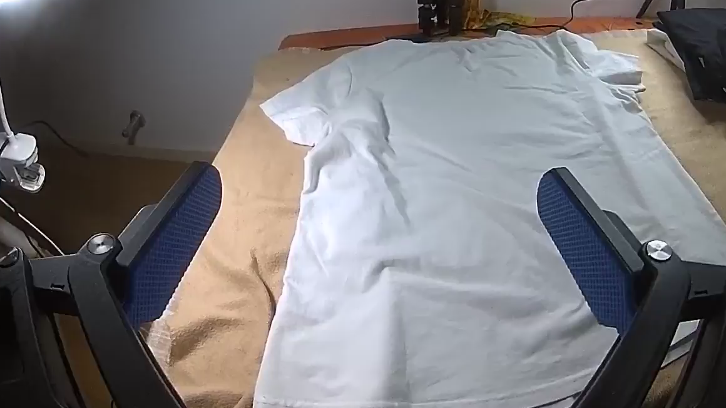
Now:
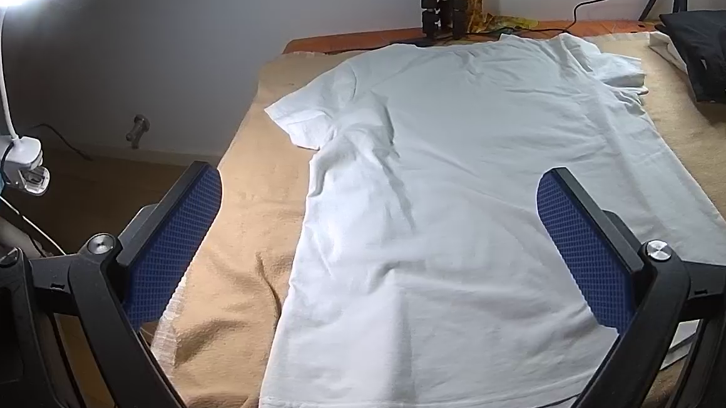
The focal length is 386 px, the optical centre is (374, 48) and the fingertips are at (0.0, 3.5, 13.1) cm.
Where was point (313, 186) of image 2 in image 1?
[307, 183]
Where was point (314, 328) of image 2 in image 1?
[309, 326]
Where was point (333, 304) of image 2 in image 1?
[327, 302]
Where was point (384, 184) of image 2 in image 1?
[379, 181]
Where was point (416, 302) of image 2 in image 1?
[412, 300]
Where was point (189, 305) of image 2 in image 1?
[183, 303]
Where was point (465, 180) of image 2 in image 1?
[462, 177]
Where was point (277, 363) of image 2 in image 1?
[272, 361]
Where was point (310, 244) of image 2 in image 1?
[304, 242]
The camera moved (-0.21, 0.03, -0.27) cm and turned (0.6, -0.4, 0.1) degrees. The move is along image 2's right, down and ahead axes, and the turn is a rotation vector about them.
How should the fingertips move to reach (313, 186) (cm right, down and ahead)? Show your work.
Same point in image 1: (307, 183)
Lens distortion: small
With the camera's turn undone = (307, 183) rotated by (-0.6, 0.4, -0.1) degrees = (310, 188)
Shift in x = 310 - 313 = -3 px, too small to triangulate
Depth: about 35.2 cm
Right of the camera: about -5.9 cm
Down from the camera: about 13.3 cm
From the fingertips = (right, down, depth) - fingertips = (-5.9, 13.3, 35.2) - (0.0, 3.5, 13.1) = (-5.9, 9.8, 22.1) cm
If I closed now, would that point be between the fingertips? no
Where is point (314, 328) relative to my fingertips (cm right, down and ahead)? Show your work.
Same point in image 1: (309, 326)
Lens distortion: too large to triangulate
Depth: about 22.6 cm
Right of the camera: about -4.4 cm
Down from the camera: about 20.6 cm
From the fingertips = (right, down, depth) - fingertips = (-4.4, 20.6, 22.6) - (0.0, 3.5, 13.1) = (-4.4, 17.1, 9.5) cm
If I closed now, would that point be between the fingertips? no
